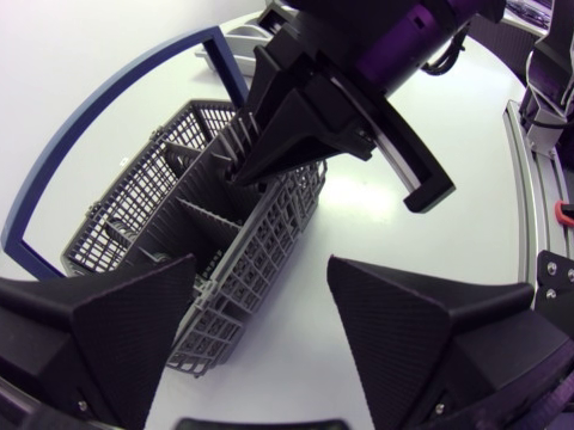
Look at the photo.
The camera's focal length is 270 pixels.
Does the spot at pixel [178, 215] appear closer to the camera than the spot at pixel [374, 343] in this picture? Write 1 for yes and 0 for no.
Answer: 0
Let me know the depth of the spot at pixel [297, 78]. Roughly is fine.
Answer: It's 129 millimeters away.
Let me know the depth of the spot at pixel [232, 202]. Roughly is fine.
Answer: About 265 millimeters.
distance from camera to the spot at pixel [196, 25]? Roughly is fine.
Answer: Roughly 750 millimeters.
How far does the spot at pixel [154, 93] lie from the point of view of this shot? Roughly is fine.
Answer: 525 millimeters or so.
